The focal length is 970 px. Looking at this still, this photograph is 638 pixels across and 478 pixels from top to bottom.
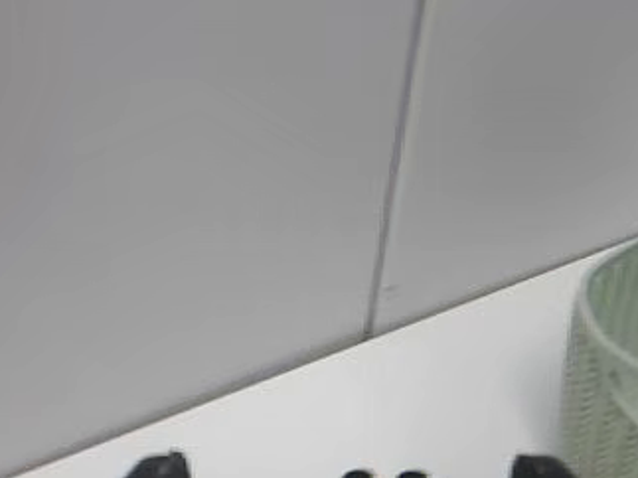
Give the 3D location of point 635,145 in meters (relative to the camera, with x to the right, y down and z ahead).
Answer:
(0.145, -0.043, 0.448)

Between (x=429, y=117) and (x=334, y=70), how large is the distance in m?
0.054

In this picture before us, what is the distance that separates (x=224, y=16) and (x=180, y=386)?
148mm

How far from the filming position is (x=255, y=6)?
0.938 feet

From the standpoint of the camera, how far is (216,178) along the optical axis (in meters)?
0.316

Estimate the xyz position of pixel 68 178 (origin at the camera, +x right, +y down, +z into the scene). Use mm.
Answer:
(-73, -17, 283)

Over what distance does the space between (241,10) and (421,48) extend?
0.075 m

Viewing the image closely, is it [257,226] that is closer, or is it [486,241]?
[257,226]

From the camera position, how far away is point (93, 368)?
334 millimetres

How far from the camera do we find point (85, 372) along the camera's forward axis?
33.3cm

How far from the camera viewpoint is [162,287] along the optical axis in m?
0.331

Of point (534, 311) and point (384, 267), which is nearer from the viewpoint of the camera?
point (384, 267)

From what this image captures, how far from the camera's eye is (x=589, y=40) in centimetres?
38.4

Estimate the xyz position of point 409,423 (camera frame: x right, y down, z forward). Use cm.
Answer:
(3.7, 7.4, 38.8)

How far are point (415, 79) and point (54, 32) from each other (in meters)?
0.132

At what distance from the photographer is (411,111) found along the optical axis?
1.143 ft

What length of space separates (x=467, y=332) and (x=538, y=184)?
0.238ft

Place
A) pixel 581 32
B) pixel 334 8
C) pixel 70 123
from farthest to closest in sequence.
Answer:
pixel 581 32 > pixel 334 8 > pixel 70 123

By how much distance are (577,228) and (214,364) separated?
197 millimetres

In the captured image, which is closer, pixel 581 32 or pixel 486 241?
pixel 581 32

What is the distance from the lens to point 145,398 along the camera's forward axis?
358mm

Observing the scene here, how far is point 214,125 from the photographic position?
0.302 m

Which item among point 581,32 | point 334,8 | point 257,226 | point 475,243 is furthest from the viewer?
point 475,243
